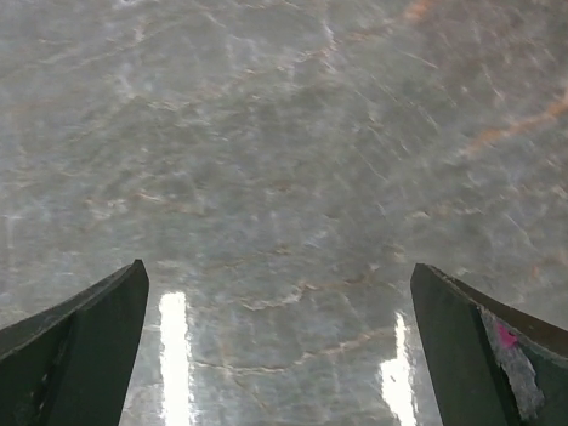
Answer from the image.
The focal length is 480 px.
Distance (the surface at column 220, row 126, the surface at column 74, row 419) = 0.247 m
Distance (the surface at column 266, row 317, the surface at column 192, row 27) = 0.209 m
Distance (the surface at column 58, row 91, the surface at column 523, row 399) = 0.353 m
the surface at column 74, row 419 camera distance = 0.098 m
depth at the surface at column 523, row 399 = 0.082 m
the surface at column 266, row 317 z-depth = 0.300 m
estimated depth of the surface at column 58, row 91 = 0.342 m
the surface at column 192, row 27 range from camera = 0.338 m
